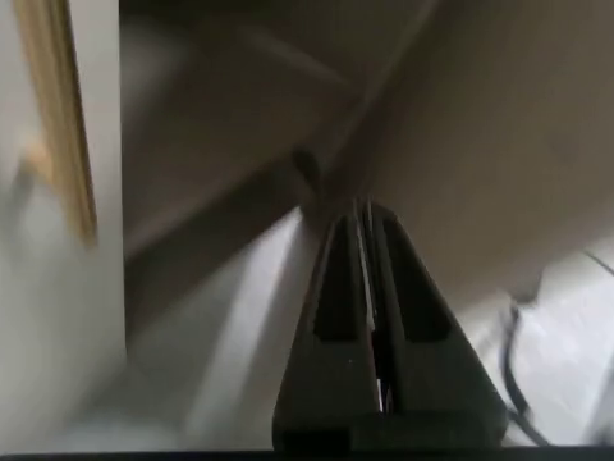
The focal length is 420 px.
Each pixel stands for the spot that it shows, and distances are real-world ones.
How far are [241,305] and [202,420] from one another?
191 mm

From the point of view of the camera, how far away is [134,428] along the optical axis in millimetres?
607

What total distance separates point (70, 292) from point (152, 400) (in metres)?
0.401

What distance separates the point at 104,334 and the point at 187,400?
11.12 inches

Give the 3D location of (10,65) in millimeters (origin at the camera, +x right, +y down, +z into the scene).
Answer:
(-91, -51, 133)

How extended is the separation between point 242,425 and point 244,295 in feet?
0.703

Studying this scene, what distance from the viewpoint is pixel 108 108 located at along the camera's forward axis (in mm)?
195

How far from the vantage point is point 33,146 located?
6.53 inches

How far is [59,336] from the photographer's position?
1.085ft

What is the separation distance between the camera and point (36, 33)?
0.107 m

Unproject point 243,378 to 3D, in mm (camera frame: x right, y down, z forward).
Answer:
(-106, 248, 702)

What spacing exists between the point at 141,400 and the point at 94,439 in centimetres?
7.4

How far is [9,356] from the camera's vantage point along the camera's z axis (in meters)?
0.285

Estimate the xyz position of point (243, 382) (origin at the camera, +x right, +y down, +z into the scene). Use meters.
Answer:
(-0.106, 0.255, 0.703)

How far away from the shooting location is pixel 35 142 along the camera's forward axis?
165mm

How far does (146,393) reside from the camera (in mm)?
624

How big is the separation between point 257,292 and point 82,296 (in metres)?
0.461

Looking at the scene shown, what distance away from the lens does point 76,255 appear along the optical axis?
26.1 centimetres
